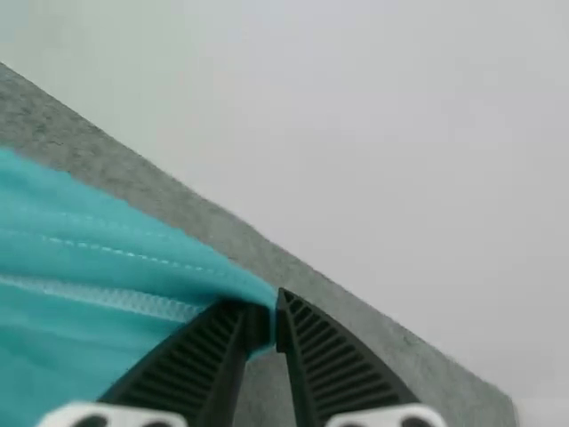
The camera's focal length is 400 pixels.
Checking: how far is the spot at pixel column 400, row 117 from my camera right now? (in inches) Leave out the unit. 11
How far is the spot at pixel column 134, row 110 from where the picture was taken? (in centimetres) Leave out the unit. 30
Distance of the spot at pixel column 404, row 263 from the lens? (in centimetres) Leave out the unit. 37
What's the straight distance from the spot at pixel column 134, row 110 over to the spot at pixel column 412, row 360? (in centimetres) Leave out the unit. 35
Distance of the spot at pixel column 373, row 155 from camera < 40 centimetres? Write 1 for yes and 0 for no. 1
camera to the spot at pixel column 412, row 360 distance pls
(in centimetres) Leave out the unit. 42
